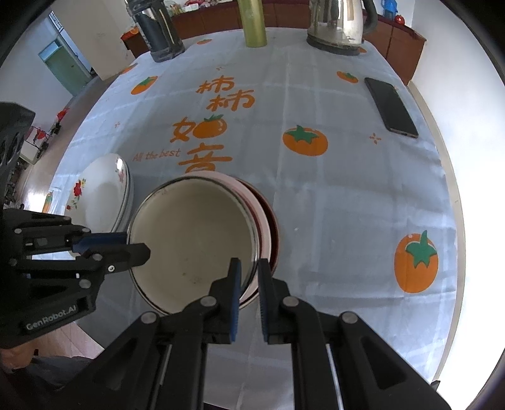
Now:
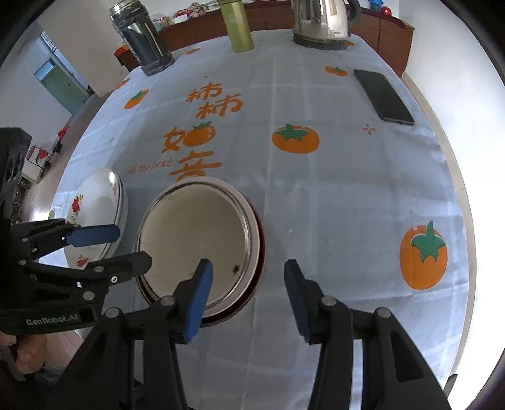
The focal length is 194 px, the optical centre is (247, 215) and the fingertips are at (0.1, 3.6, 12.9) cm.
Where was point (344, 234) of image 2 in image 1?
[346, 236]
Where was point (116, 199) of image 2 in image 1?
[122, 186]
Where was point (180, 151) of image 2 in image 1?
[190, 142]
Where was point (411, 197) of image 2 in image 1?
[410, 207]
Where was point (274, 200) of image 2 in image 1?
[283, 198]
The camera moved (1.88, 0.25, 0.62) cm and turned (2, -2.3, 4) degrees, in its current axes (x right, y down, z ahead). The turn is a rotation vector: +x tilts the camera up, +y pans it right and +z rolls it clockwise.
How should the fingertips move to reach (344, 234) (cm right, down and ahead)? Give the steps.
Match in image 1: (346, 236)
Lens distortion: too large to triangulate
Depth by eye ≈ 18.6 cm
Right of the camera ≈ 10.3 cm
Down from the camera ≈ 2.0 cm
Offset = (right, down, depth) − fingertips = (10.3, 2.0, 18.6) − (0.1, 3.6, 12.9) = (10.2, -1.6, 5.7) cm
Between the fingers? no
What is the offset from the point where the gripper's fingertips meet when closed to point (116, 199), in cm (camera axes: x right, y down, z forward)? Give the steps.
Match in image 1: (122, 186)
Lens distortion: too large to triangulate
Depth by eye ≈ 22.4 cm
Right of the camera ≈ -18.2 cm
Down from the camera ≈ -2.3 cm
Offset = (right, down, depth) − fingertips = (-18.2, -2.3, 22.4) − (0.1, 3.6, 12.9) = (-18.3, -5.9, 9.5) cm
Between the fingers? no
